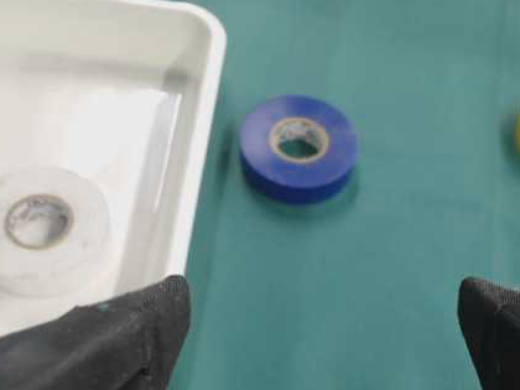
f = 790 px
(1) Give your best guess for how wide the blue tape seen at [296, 180] is. Use inches. A rough figure will do. Answer in a sentence.
Solution: It measures about 3 inches.
(2) What depth does the camera see the white tape roll seen at [37, 223] at? Use inches. A rough figure will do. Answer in a sentence.
Solution: I'd say 18 inches.
